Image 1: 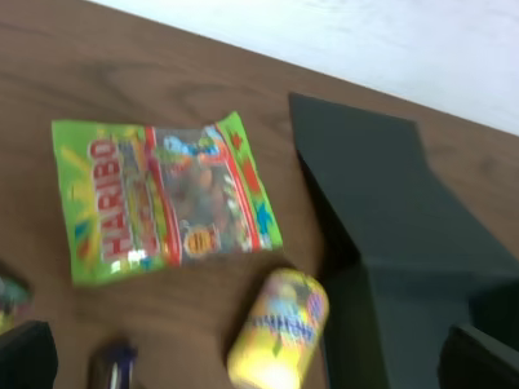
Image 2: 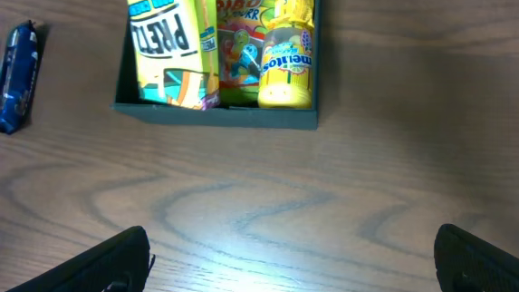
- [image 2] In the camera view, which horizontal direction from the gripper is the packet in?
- Left.
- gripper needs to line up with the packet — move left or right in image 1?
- Left.
